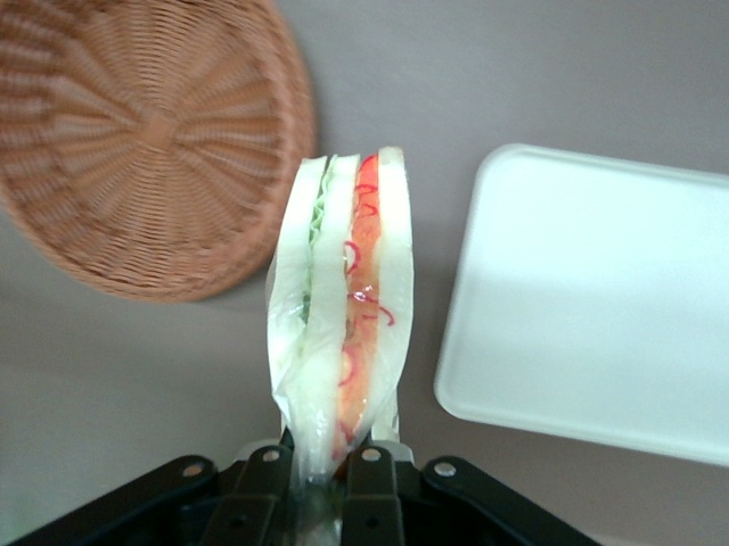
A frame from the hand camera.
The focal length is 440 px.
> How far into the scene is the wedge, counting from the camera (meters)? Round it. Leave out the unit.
0.15
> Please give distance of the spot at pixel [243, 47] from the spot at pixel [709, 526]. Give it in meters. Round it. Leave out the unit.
0.65
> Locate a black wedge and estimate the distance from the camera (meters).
No black wedge in view
